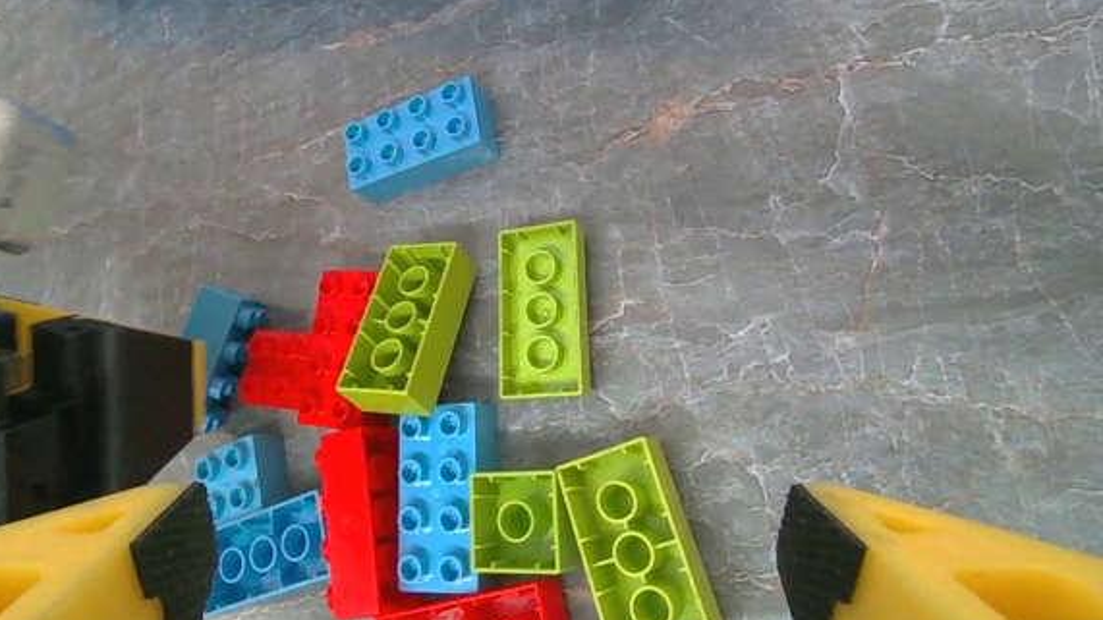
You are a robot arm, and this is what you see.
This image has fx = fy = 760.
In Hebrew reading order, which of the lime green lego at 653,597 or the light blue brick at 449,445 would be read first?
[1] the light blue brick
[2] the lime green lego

2

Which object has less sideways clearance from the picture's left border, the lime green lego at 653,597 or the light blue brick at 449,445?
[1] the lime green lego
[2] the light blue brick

2

